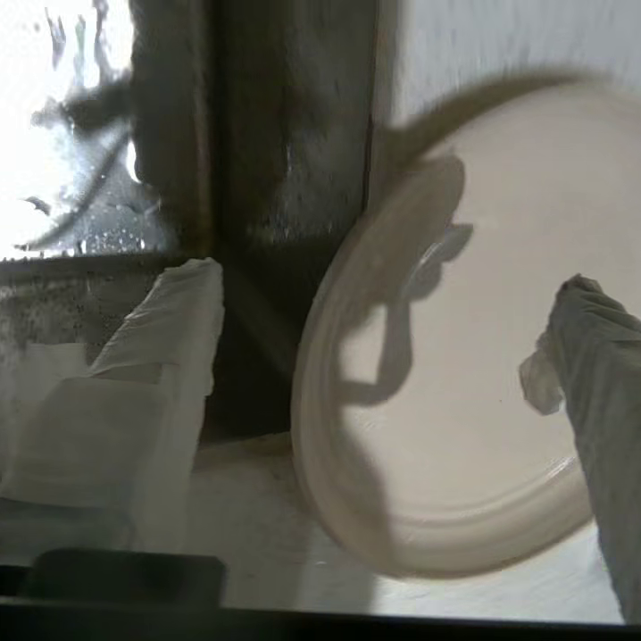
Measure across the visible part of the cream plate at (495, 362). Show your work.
Real size ≈ 20.3 cm
Endpoints: (386, 574), (634, 97)
Size in the image = √((634 − 386)² + (574 − 97)²) = 538 px
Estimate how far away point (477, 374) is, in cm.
24.4
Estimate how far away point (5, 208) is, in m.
0.34
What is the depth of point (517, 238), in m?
0.23
